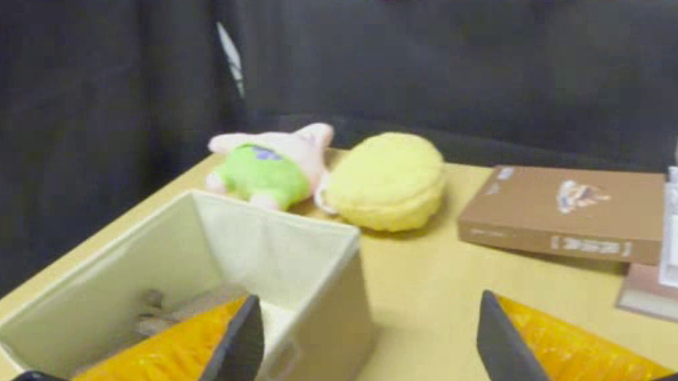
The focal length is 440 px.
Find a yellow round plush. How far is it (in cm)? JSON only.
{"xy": [384, 191], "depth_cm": 55.4}
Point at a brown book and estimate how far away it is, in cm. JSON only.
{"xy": [556, 211], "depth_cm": 51.4}
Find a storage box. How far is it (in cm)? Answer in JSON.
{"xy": [212, 241], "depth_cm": 43.9}
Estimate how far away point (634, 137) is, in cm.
74.9
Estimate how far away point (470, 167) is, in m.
0.727
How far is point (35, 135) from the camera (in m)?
0.576
